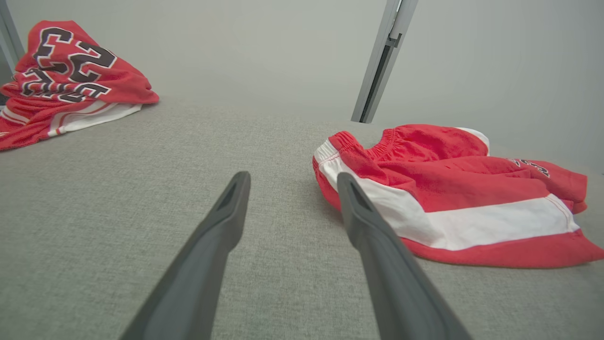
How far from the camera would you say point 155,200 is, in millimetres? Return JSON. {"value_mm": 200}
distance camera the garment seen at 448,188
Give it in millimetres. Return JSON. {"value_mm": 216}
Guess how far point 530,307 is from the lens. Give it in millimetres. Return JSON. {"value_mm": 169}
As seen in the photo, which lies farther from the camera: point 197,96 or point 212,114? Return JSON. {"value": "point 197,96"}
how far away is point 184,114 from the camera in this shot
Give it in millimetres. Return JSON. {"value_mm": 346}
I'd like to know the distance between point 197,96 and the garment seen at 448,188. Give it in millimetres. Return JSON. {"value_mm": 700}
